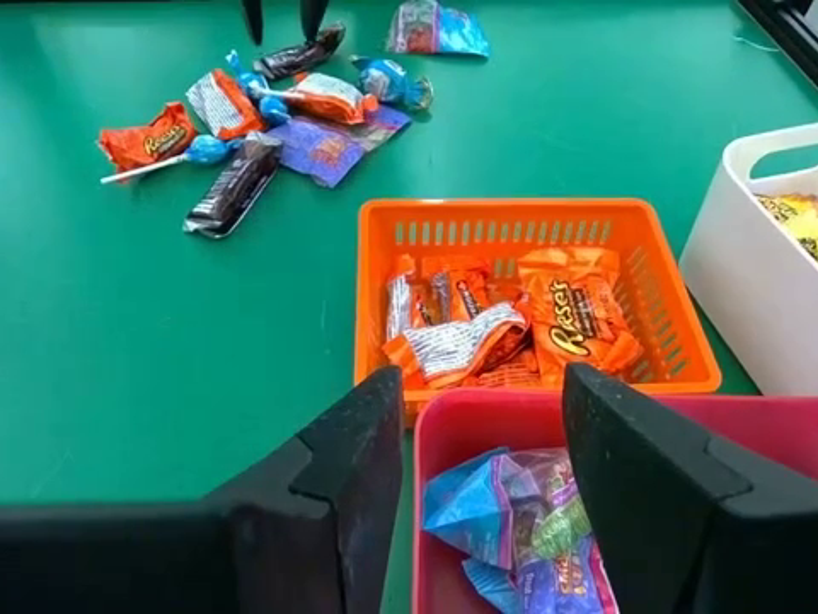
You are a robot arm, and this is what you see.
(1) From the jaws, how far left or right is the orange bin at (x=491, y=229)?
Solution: Probably 0.9 inches right.
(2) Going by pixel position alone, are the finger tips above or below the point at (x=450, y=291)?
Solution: In the picture, the finger tips are below the point at (x=450, y=291).
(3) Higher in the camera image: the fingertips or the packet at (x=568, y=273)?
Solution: The packet at (x=568, y=273) is higher in the camera image.
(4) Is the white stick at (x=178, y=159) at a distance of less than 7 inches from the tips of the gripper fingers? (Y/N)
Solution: N.
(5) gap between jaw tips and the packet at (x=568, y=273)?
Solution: 7.4 inches in a straight line.
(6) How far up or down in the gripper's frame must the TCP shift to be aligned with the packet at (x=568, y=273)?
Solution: It's 1.1 inches down in the gripper's frame.
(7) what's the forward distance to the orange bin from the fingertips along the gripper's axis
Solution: Still 7.6 inches.
